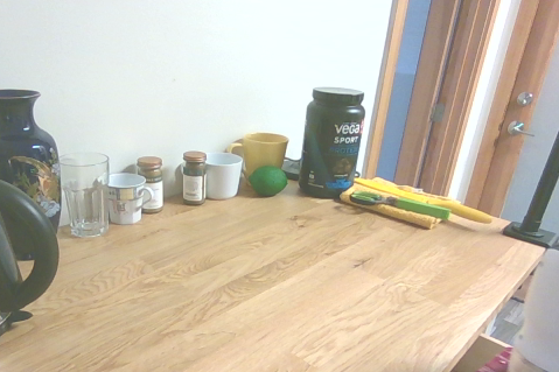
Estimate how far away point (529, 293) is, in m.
0.466
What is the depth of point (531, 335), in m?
0.464
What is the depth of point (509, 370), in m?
0.497
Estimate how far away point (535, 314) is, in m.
0.454
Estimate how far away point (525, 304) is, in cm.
47.0
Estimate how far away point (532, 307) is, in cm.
45.7
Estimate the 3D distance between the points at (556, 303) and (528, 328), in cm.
4.6
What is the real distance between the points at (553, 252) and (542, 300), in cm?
4.8
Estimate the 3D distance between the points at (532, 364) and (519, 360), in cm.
1.5
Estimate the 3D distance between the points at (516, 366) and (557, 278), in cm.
11.2
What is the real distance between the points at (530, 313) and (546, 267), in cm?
5.0
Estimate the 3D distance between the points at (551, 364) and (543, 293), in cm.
7.2
